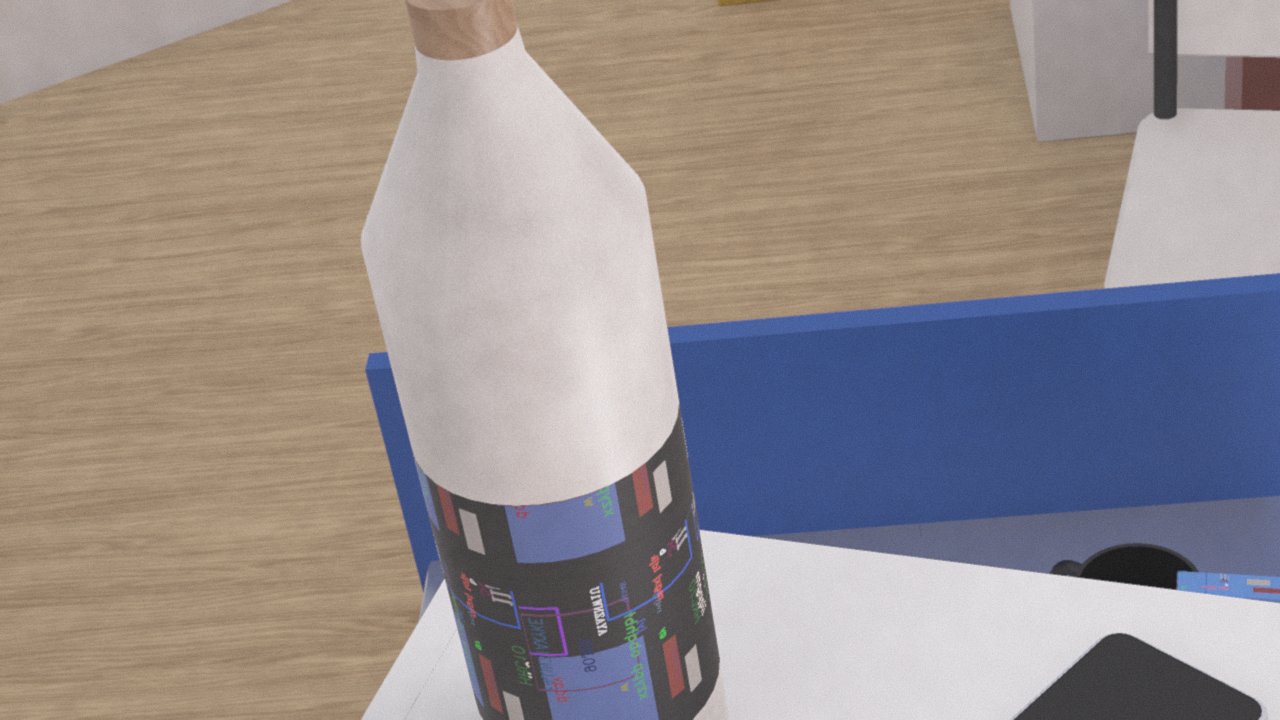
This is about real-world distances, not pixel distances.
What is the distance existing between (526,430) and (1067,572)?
0.820 meters

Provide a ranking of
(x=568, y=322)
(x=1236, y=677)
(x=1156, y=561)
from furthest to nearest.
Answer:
(x=1156, y=561)
(x=1236, y=677)
(x=568, y=322)

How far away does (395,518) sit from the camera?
3.002m

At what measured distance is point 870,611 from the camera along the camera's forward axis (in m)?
0.847

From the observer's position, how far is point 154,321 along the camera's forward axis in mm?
3482

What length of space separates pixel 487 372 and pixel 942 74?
3.207 meters

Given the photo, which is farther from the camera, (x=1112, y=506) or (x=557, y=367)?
(x=1112, y=506)

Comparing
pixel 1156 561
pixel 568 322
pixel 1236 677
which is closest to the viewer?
pixel 568 322

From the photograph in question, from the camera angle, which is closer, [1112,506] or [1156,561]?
[1156,561]

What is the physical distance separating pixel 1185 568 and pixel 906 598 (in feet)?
1.918

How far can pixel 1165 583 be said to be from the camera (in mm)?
1405

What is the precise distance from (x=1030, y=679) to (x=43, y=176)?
3.361m

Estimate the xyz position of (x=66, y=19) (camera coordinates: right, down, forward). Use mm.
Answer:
(-1080, -641, 4150)

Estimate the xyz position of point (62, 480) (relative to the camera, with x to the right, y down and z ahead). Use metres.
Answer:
(-0.832, 0.174, 3.176)

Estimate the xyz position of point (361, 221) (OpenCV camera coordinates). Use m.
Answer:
(-0.460, -0.229, 3.641)

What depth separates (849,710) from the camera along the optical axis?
0.806 m

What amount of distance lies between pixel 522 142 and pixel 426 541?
103.0cm

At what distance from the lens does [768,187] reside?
11.658 ft

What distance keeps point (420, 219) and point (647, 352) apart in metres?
0.084

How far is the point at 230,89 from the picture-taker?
13.400ft

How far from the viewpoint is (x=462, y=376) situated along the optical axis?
655 mm

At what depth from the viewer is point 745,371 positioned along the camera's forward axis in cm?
153.0
